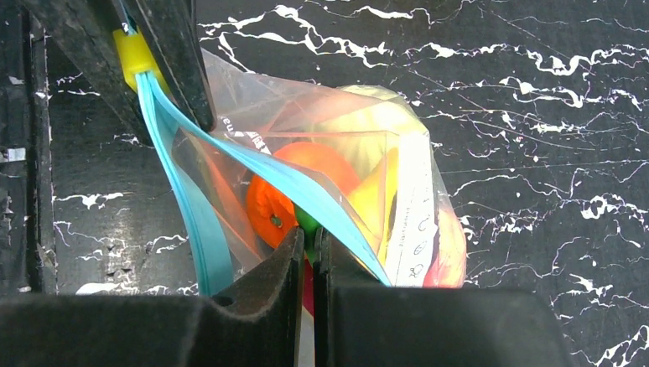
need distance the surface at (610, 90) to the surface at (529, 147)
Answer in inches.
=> My estimate is 6.2 in.
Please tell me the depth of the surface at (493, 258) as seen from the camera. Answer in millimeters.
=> The depth is 355 mm.
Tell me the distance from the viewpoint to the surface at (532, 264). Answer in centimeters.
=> Around 36.8 cm.
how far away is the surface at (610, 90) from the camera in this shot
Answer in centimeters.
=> Roughly 43.7 cm from the viewpoint.
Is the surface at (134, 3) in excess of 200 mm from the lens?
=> no
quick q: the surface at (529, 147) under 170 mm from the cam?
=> no
